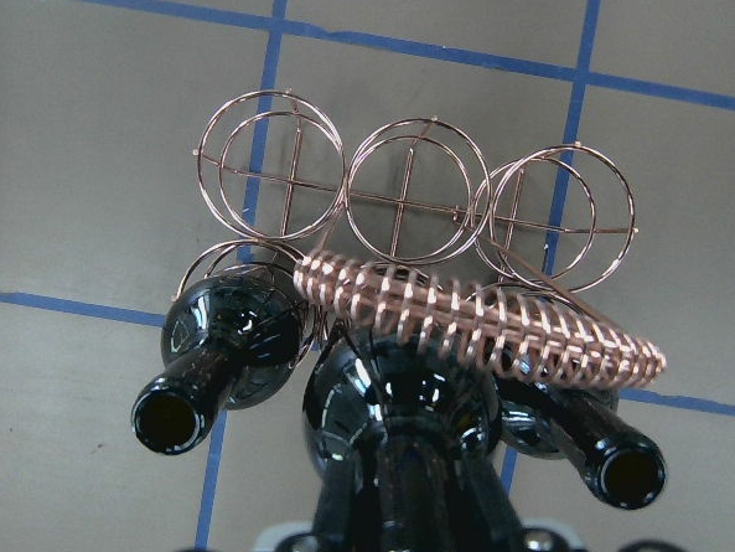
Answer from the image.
From the camera, how far is the point at 122,137?
A) 0.79 m
B) 0.44 m
B)
From the camera, how far is the point at 265,102?
A) 0.44 m
B) 0.21 m
A)
From the camera, how far is the point at 175,504?
A) 0.94 m
B) 0.11 m
C) 0.47 m
D) 0.23 m
C)
From the camera, how far is the point at 273,437?
A) 0.06 m
B) 0.12 m
C) 0.23 m
D) 0.46 m
D)
From the camera, how far is the point at 135,422?
A) 0.13 m
B) 0.31 m
C) 0.20 m
C)
From the camera, how far is the point at 184,242?
A) 0.45 m
B) 1.94 m
C) 0.93 m
A)
What is the distance between the point at 135,422 and the point at 175,504, measured point to point?
A) 0.14 m
B) 0.31 m
B)
How much distance separates the camera from the point at 414,364?
A) 0.10 m
B) 0.19 m
B)
